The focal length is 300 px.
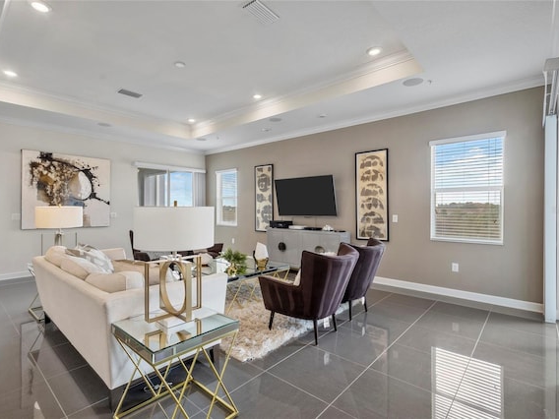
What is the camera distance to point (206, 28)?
297 cm

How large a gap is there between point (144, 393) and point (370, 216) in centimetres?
410

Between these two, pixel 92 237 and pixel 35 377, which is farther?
pixel 92 237

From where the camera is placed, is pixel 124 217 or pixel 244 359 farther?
pixel 124 217

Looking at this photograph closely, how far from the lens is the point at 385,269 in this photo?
4.96m

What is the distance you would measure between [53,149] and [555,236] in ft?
25.1

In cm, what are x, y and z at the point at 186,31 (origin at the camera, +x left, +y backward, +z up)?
(94, -303, 180)

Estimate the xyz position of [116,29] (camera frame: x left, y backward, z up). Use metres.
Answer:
(1.63, -2.97, 1.80)

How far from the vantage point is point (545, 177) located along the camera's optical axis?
3.48 meters

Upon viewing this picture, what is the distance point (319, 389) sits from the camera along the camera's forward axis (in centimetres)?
213

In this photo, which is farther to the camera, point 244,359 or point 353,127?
point 353,127

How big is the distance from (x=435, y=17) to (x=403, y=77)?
3.58 feet

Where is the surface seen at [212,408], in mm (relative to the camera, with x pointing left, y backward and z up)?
(427, -1889, -1259)

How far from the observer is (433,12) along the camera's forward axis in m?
2.46

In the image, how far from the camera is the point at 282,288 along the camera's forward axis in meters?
2.92

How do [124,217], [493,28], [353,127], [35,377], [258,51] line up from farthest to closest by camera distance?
[124,217]
[353,127]
[258,51]
[493,28]
[35,377]

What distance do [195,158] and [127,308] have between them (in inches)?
251

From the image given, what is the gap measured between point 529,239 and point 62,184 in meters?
7.36

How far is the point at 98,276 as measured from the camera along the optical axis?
212 cm

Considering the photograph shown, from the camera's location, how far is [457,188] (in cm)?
428

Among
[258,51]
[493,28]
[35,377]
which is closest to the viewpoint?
[35,377]

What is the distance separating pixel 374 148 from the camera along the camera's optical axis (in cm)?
507

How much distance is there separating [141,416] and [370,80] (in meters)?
4.11
